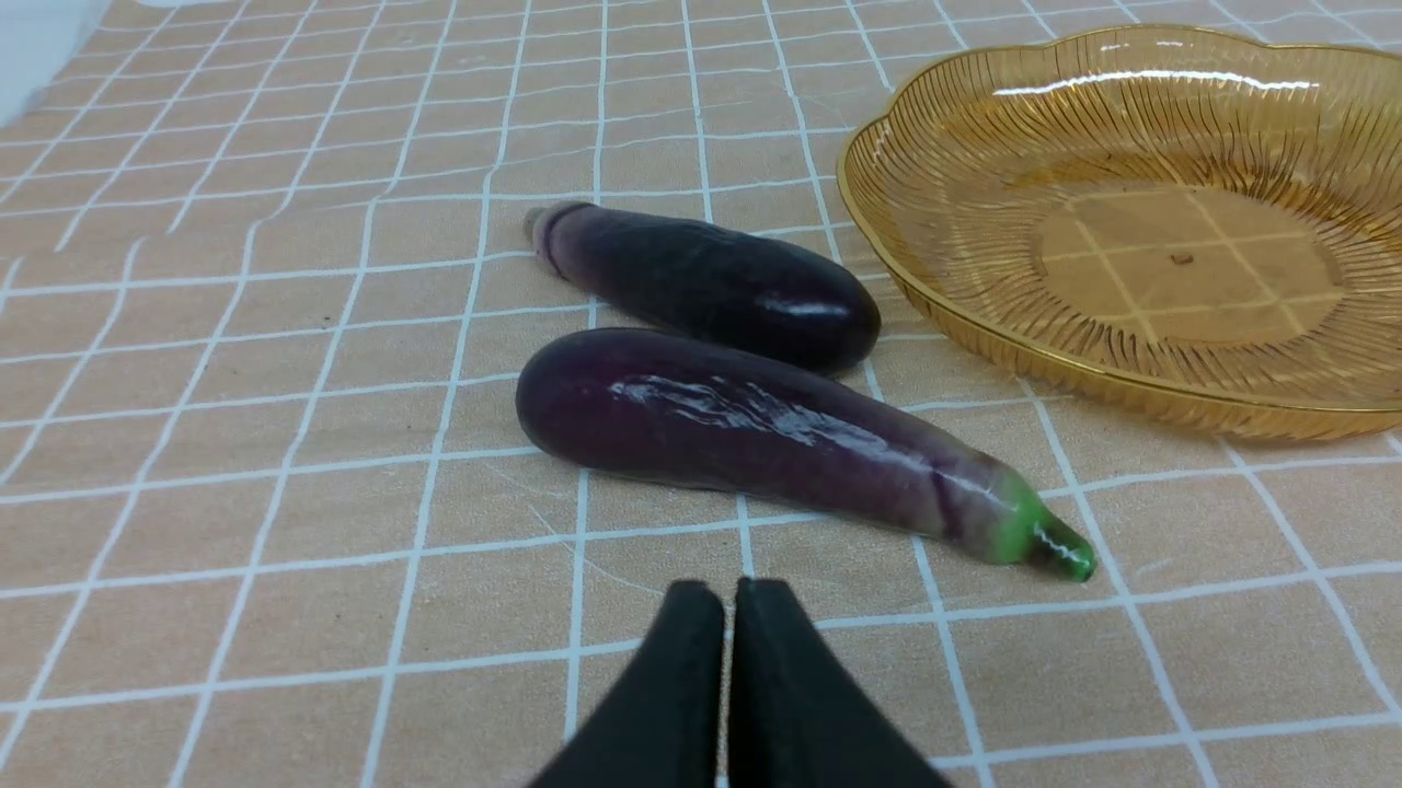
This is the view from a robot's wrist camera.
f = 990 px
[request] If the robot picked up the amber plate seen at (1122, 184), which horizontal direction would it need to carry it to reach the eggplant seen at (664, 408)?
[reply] left
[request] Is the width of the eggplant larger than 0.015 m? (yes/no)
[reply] yes
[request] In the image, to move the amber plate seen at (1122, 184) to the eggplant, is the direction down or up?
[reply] down
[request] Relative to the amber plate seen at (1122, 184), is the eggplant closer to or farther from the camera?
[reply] closer
